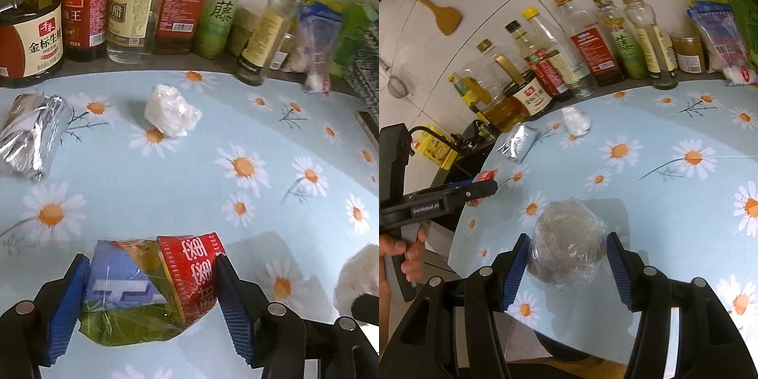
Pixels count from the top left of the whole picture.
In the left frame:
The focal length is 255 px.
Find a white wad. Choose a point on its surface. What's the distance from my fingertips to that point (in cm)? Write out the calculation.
Where the fingertips would meet: pixel (152, 262), depth ≈ 13.1 cm
White wad: pixel (170, 111), depth ≈ 23.5 cm
Ahead = object depth - fingertip depth = 23.5 - 13.1 = 10.4 cm
Right of the fingertips ≈ 1.7 cm
Down from the fingertips ≈ -11.7 cm
Distance = sqrt(ahead^2 + right^2 + down^2) = sqrt(10.4^2 + 1.7^2 + (-11.7)^2) = 15.7 cm
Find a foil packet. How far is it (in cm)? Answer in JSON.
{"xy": [31, 137], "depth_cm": 18.8}
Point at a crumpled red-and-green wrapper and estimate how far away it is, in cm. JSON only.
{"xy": [152, 291], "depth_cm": 9.7}
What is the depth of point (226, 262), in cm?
10.5
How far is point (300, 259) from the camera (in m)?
0.23
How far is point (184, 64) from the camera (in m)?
0.34
